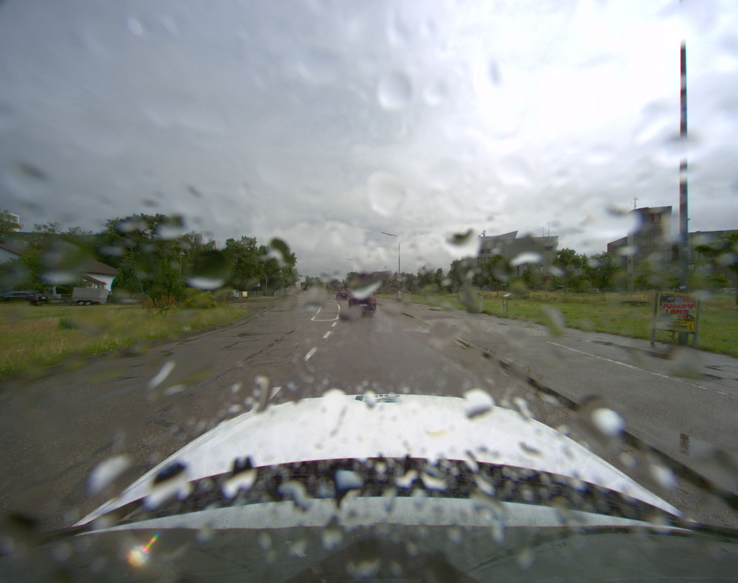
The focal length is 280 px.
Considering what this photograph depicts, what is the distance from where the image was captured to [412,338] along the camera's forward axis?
8453mm

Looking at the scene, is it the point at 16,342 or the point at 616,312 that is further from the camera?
the point at 616,312

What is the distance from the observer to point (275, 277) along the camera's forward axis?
49.9 meters

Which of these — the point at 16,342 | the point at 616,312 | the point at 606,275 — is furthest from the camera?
the point at 606,275

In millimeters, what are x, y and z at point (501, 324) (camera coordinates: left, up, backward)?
(-5015, -1345, -10866)

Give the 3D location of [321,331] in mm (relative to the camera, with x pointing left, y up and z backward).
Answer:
(1943, -1520, -10116)

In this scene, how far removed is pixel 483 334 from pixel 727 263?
19256 millimetres

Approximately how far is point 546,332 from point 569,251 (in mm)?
24220

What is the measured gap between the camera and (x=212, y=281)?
3929cm

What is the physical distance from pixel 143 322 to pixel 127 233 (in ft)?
249

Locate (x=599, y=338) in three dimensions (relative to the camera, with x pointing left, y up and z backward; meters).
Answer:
(-5.89, -1.27, -7.23)

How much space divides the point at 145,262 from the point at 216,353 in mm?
72441

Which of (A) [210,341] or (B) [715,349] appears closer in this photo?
(B) [715,349]

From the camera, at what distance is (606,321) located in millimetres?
11140

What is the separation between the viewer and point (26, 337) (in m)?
7.14

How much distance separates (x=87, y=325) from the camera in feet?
34.1

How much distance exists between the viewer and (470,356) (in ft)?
20.0

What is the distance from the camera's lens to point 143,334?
898 centimetres

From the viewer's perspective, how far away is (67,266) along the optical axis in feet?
123

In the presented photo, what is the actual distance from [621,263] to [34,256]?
75.1 meters

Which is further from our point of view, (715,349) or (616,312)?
(616,312)

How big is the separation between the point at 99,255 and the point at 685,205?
3759 inches

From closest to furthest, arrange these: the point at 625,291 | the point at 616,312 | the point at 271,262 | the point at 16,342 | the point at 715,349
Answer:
the point at 715,349, the point at 16,342, the point at 616,312, the point at 625,291, the point at 271,262
